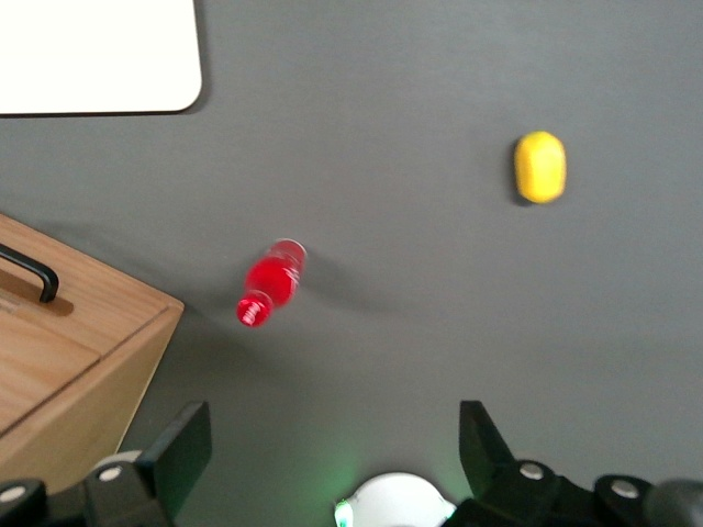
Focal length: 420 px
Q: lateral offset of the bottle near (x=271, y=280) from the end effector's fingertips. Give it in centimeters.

left: 7.5 centimeters

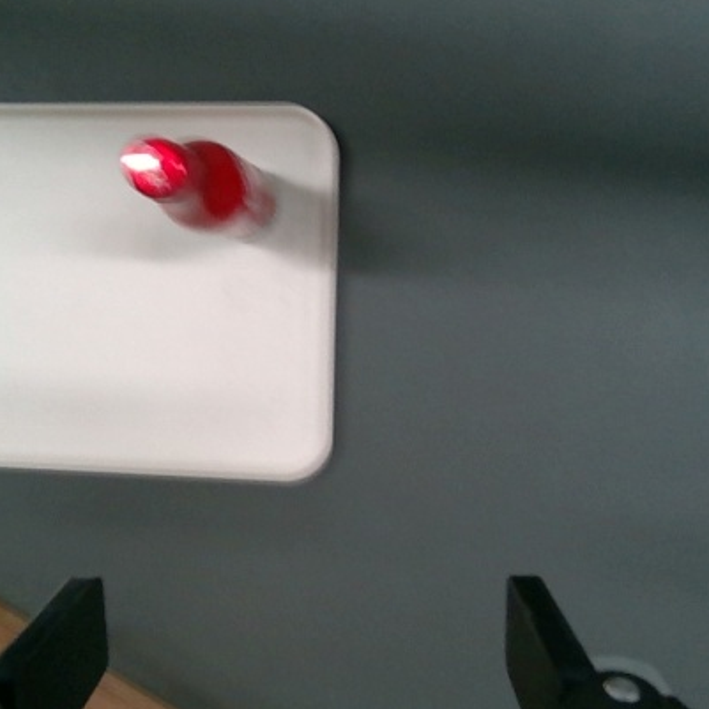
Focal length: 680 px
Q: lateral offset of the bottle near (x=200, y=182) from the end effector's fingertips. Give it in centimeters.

left: 6.0 centimeters

